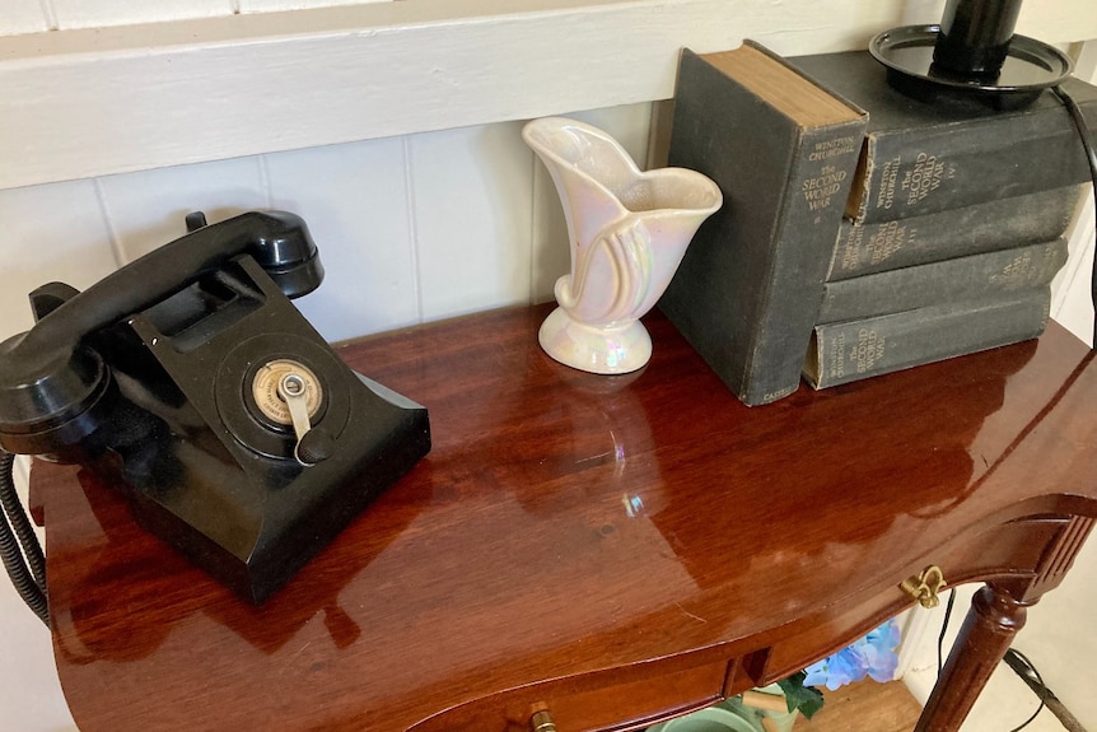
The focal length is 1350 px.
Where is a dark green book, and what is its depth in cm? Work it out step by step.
Location: (759, 213)
Endpoints: (751, 404), (764, 50)
Span in the image = √((764 - 751)² + (404 - 50)²) = 354 px
True span ≈ 23.3 cm
Depth = focal length · true span / span in the image = 1350 · 23.3 / 354 = 88.9 cm
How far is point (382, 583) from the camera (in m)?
0.799
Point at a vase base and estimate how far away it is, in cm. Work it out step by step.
Location: (594, 344)
Endpoints: (537, 335), (650, 353)
Span in the image = √((650 - 537)² + (353 - 335)²) = 114 px
True span ≈ 8.1 cm
Depth = focal length · true span / span in the image = 1350 · 8.1 / 114 = 95.9 cm
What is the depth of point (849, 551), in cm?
82.6
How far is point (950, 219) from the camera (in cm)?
91.4
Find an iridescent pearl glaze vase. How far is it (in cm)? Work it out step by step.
Location: (614, 242)
Endpoints: (611, 372), (614, 140)
Span in the image = √((614 - 611)² + (372 - 140)²) = 232 px
True span ≈ 15.7 cm
Depth = focal length · true span / span in the image = 1350 · 15.7 / 232 = 91.4 cm
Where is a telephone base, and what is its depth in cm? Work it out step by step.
Location: (270, 506)
Endpoints: (153, 534), (428, 444)
Span in the image = √((428 - 153)² + (534 - 444)²) = 289 px
True span ≈ 16.9 cm
Depth = focal length · true span / span in the image = 1350 · 16.9 / 289 = 78.9 cm
